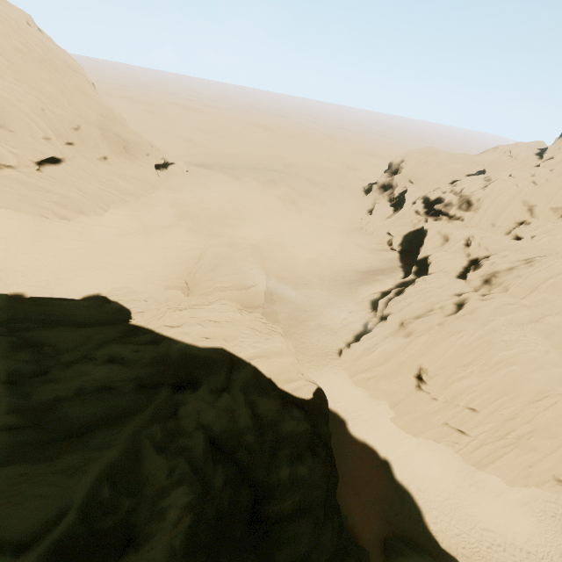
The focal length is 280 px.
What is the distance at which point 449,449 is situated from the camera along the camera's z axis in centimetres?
2538

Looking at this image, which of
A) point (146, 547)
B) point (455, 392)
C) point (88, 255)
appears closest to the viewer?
point (146, 547)

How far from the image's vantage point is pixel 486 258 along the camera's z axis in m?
33.2

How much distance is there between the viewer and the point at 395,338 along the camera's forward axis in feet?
89.7

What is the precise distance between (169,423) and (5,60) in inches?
1764

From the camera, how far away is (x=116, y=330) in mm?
15727

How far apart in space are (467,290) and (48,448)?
3501 cm

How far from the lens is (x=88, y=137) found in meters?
36.3

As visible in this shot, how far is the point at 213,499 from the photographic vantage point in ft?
33.1

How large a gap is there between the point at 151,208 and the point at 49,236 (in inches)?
469

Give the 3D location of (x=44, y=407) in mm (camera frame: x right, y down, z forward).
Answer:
(-9508, 5062, 11289)

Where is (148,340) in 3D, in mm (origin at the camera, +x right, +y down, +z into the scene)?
(-6919, 3103, 14711)

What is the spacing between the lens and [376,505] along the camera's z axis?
21.5 metres

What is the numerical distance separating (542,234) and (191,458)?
4683cm

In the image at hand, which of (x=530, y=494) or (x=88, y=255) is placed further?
(x=88, y=255)

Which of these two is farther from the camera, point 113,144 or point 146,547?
point 113,144

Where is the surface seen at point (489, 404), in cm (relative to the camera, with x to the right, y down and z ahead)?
(1641, 971, 2211)

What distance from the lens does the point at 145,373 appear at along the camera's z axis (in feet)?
44.1

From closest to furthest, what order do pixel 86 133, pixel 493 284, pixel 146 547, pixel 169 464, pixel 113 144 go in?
pixel 146 547 < pixel 169 464 < pixel 493 284 < pixel 86 133 < pixel 113 144

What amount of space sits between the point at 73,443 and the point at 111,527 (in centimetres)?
315

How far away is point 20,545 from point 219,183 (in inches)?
1883

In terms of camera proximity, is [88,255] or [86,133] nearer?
[88,255]

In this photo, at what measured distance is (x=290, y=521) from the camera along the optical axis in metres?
13.0
